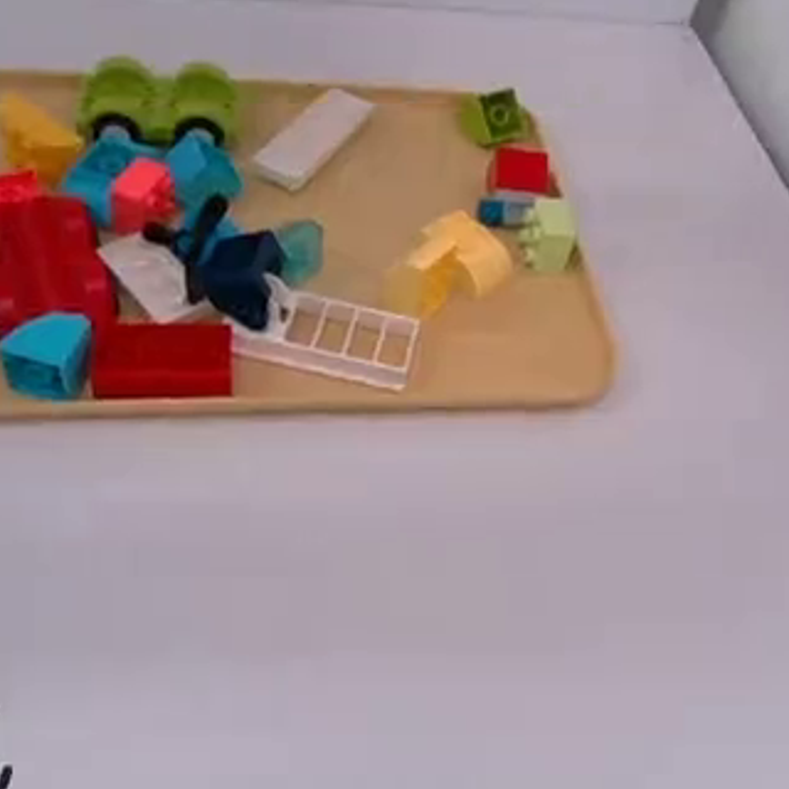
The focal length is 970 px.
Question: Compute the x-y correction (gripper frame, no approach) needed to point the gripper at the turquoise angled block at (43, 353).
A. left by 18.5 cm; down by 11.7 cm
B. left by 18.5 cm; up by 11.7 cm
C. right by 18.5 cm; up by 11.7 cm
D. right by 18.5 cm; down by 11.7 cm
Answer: A. left by 18.5 cm; down by 11.7 cm

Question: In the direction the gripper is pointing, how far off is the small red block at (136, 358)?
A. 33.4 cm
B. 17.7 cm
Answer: A. 33.4 cm

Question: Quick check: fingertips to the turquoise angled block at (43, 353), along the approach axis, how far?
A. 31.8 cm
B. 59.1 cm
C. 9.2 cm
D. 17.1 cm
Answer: A. 31.8 cm

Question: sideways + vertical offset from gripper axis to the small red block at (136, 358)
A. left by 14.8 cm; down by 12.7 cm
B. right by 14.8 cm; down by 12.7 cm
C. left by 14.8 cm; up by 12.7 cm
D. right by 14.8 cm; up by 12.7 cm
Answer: A. left by 14.8 cm; down by 12.7 cm

